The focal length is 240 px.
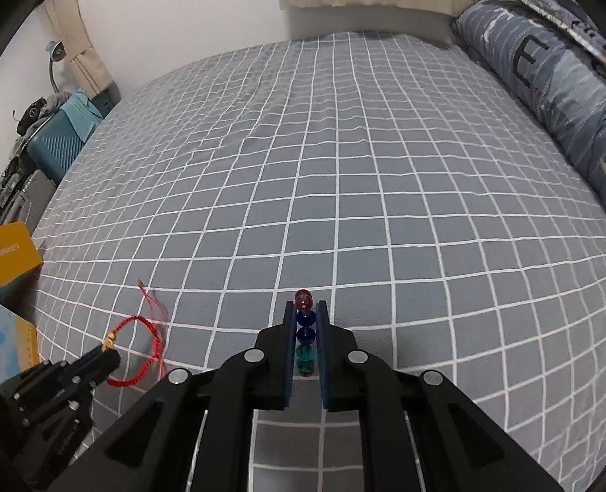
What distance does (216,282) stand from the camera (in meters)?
0.222

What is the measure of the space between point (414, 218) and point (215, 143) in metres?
0.344

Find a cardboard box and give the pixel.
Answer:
[9, 252]

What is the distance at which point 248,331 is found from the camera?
0.621ft

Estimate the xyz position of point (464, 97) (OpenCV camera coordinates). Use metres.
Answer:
(0.362, -0.339, 0.383)

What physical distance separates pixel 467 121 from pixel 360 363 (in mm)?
475

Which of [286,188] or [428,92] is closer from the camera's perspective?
[286,188]

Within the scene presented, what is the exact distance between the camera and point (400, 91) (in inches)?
16.13

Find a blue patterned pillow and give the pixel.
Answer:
(558, 72)

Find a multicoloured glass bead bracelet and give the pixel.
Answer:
(305, 328)

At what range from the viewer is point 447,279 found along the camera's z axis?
18.6cm

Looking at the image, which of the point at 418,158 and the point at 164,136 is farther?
the point at 164,136

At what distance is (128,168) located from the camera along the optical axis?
41.8 cm

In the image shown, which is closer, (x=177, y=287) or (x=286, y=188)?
(x=177, y=287)

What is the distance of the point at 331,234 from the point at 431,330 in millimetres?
129

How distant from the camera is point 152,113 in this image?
0.562 meters

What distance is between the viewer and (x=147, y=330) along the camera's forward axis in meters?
0.199

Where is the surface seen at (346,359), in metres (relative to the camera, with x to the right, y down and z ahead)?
(0.013, 0.036, 0.070)

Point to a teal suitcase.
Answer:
[61,138]

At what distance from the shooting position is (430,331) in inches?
6.44

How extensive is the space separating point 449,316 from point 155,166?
506 millimetres
